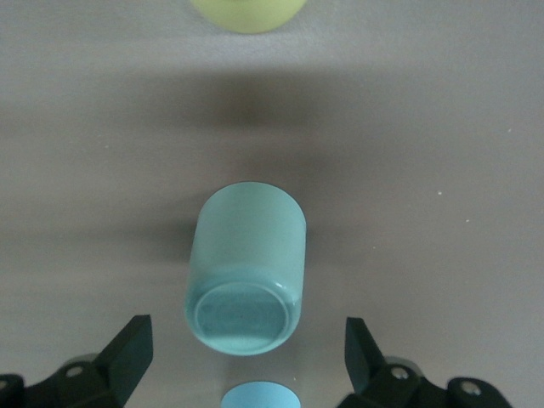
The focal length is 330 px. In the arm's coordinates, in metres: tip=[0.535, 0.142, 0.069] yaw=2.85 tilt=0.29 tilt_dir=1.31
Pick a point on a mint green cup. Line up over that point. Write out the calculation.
Mint green cup: at (246, 280)
Where the gripper would land: (252, 325)
Error right in the picture ≈ -0.001 m
Error up in the picture ≈ 0.034 m
Picture right, in the arm's axes = (cos(yaw), sin(yaw)) = (cos(2.85), sin(2.85)) = (-0.958, 0.287)
Picture up, in the arm's axes = (-sin(yaw), cos(yaw)) = (-0.287, -0.958)
Move = error right × picture right + error up × picture up = -0.001 × (-0.958, 0.287) + 0.034 × (-0.287, -0.958) = (-0.009, -0.033) m
Goal = tip + move = (0.535, 0.142) + (-0.009, -0.033) = (0.526, 0.109) m
Length of the move = √((-0.009)² + (-0.033)²) = 0.034 m
Lined up to begin with (within 0.02 m)? 0.034 ≥ 0.02, so no
